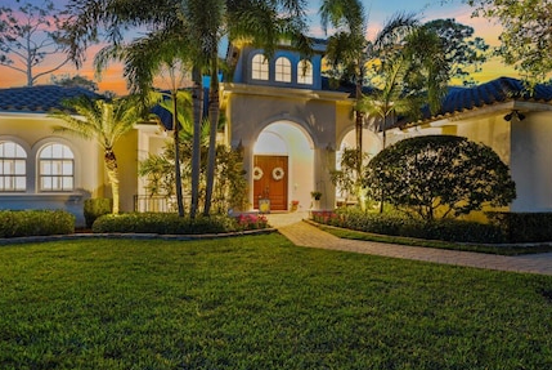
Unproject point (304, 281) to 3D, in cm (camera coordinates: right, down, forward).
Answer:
(52, 172, 684)

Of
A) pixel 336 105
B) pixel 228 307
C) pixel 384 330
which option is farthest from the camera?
pixel 336 105

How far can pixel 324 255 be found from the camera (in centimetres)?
911

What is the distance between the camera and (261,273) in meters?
7.44

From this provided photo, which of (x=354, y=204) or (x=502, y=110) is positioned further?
(x=354, y=204)

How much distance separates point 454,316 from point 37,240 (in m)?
11.5

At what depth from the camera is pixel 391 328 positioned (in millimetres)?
4618

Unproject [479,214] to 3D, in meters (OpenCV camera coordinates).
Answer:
(6.58, 0.95, 11.97)

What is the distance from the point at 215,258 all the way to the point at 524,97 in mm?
9214

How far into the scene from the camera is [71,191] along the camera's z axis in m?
15.3

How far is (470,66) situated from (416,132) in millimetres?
23613

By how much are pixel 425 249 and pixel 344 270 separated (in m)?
3.56

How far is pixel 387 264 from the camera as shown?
26.5 ft

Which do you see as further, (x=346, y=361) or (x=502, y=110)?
(x=502, y=110)

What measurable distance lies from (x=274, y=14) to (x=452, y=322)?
1051cm

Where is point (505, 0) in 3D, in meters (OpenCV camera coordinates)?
(4.64, -3.72, 7.41)

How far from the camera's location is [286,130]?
1934 centimetres

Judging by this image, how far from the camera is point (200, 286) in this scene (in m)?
6.59

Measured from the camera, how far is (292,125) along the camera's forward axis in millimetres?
17838

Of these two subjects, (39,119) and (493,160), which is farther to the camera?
(39,119)

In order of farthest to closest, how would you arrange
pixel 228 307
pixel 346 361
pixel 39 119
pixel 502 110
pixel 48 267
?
pixel 39 119, pixel 502 110, pixel 48 267, pixel 228 307, pixel 346 361

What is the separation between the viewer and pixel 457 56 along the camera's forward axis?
34773 mm

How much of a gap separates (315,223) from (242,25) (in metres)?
7.77
